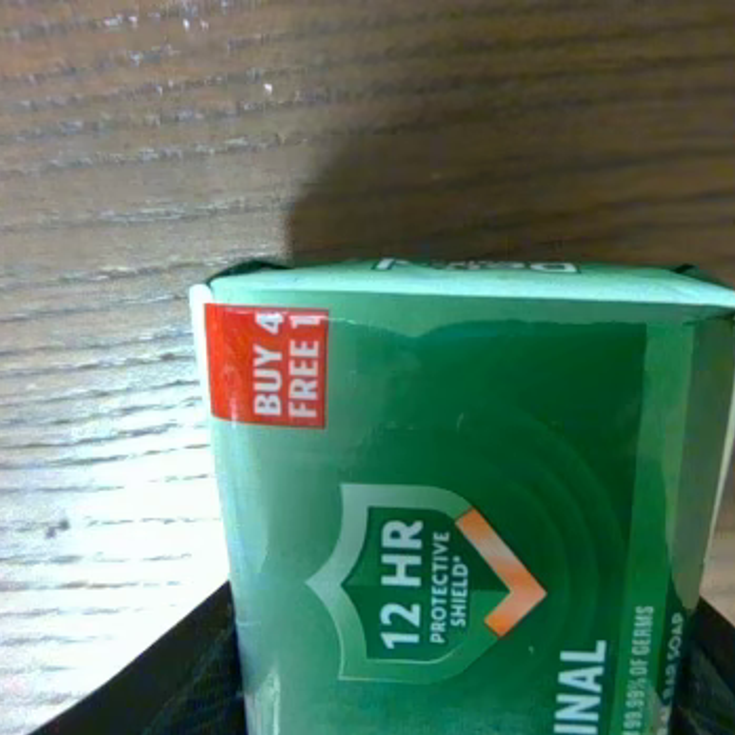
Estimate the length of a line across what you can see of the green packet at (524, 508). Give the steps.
Actual size: about 4.8 cm
Edges: (224, 508), (717, 508)
Size in pixels = 717 - 224 = 493 px
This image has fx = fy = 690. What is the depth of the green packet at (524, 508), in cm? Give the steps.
Depth = focal length * actual size / size in pixels = 690 * 4.8 / 493 = 6.7 cm
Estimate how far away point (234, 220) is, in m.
0.090
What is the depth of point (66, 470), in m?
0.101
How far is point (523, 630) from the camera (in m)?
0.067
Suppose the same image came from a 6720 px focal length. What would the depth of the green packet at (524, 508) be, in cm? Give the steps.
Depth = focal length * actual size / size in pixels = 6720 * 4.8 / 493 = 65.4 cm
